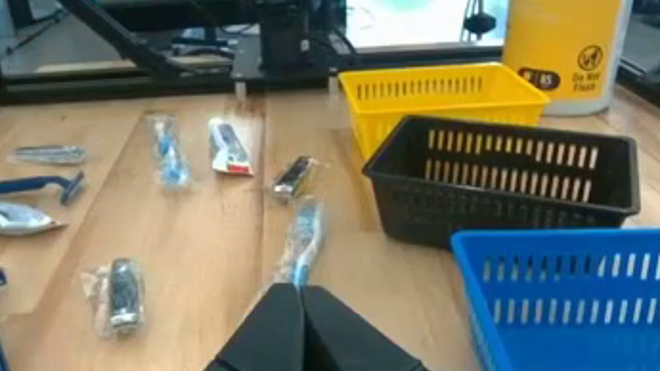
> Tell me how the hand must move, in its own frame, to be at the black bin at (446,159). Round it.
right by 0.14m; down by 0.08m; forward by 0.37m
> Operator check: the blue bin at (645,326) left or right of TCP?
right
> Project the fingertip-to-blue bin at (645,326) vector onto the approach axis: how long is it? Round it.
0.18m
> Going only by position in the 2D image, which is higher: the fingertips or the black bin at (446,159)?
the black bin at (446,159)
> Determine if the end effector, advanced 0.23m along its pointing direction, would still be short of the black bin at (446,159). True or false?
true
